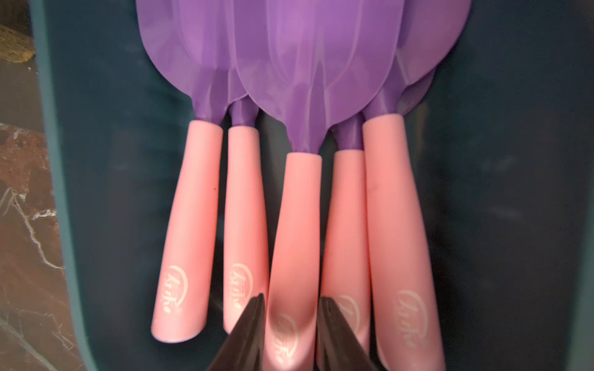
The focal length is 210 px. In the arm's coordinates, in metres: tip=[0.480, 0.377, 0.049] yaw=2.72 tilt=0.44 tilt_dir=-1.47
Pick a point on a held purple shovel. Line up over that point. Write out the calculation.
Held purple shovel: pixel (298, 209)
Going straight down, the gripper lands at: (291, 305)
Gap right in the image ~ 0.002 m
Gap up in the image ~ 0.042 m
Image right, in the arm's axes = (cos(yaw), sin(yaw)) = (cos(2.72), sin(2.72)) = (-0.912, 0.409)
Image up, in the arm's axes = (-sin(yaw), cos(yaw)) = (-0.409, -0.912)
Move = gap right * image right + gap up * image up = 0.002 * (-0.912, 0.409) + 0.042 * (-0.409, -0.912) = (-0.019, -0.037) m
Goal = tip + move = (0.480, 0.377) + (-0.019, -0.037) = (0.461, 0.340) m
Length of the move = sqrt((-0.019)**2 + (-0.037)**2) = 0.042 m
Lined up before the move (within 0.02 m)? 0.042 >= 0.02, so no
